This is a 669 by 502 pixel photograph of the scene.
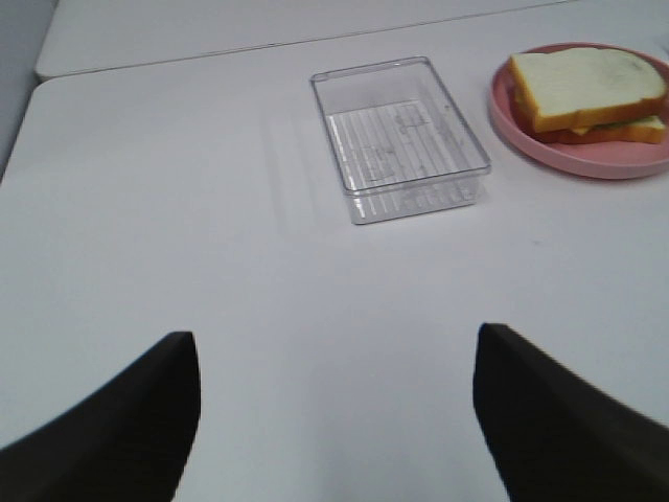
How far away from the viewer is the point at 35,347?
41.3cm

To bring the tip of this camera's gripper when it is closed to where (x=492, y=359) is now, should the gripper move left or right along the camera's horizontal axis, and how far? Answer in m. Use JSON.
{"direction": "right", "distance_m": 0.033}

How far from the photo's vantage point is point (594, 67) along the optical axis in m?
0.536

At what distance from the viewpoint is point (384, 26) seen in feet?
2.348

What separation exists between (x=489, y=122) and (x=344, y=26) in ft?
0.898

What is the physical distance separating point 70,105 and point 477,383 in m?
0.647

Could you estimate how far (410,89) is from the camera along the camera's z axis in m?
0.591

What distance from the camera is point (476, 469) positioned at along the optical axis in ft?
1.104

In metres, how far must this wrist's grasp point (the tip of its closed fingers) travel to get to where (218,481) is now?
0.267

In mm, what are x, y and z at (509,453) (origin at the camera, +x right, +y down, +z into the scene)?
(35, 44, 102)

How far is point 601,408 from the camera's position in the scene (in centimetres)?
8.2

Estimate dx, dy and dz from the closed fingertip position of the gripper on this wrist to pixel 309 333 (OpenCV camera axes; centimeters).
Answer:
(-1.8, 5.1, 28.7)

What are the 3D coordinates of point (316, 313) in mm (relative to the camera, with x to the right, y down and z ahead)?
(-13, 69, 419)

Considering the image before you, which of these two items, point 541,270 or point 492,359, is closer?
point 492,359

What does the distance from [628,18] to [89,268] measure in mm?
729

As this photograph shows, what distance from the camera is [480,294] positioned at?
16.68 inches

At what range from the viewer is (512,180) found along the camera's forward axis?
1.668 feet

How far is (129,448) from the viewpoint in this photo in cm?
8.3

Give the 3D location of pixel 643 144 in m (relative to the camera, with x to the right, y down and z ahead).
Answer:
(0.313, -0.084, 0.524)

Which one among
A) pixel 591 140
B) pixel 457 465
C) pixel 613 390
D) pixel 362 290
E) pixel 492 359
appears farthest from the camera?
pixel 591 140

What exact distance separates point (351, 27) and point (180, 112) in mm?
272

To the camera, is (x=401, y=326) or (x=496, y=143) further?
(x=496, y=143)

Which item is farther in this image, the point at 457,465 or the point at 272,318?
the point at 272,318

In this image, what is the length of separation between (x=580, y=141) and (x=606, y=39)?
23.0 cm

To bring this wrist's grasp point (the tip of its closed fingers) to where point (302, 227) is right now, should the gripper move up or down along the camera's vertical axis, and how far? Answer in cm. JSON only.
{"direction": "up", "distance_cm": 3.2}

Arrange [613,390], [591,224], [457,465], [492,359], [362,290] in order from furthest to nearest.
[591,224], [362,290], [613,390], [457,465], [492,359]

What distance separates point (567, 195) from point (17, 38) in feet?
2.230
